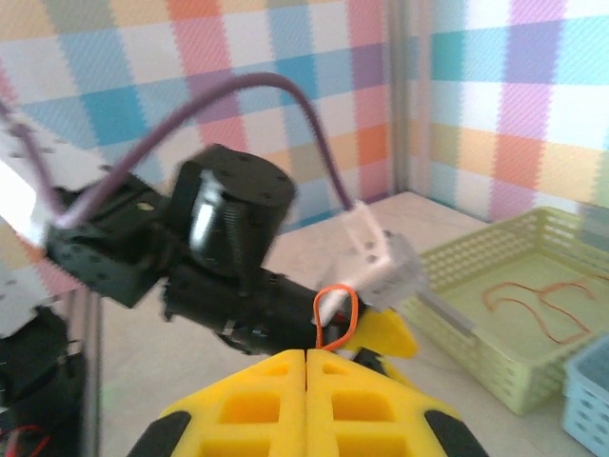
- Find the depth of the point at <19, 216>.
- 248 mm
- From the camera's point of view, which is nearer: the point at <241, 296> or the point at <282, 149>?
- The point at <241, 296>
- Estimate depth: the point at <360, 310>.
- 275 mm
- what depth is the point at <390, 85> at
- 847 mm
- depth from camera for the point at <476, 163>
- 741 mm
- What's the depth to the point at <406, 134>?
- 894 mm
